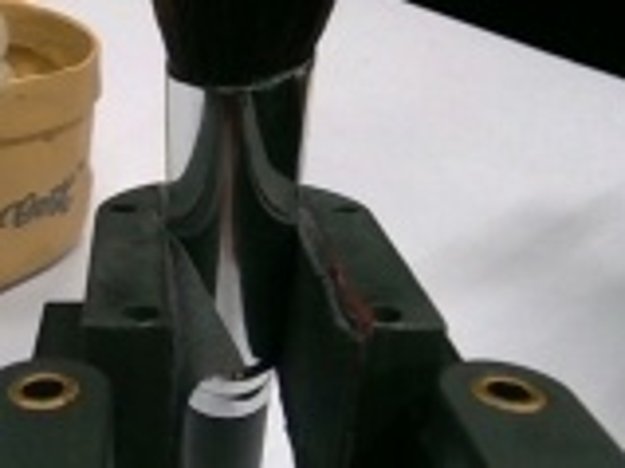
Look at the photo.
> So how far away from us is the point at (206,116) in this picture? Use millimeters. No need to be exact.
84 mm
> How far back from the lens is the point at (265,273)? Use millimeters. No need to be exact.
94 mm
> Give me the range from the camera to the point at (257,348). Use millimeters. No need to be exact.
98 mm
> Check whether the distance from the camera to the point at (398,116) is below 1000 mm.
yes
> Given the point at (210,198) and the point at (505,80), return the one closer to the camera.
the point at (210,198)
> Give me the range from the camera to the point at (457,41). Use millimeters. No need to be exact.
590 mm
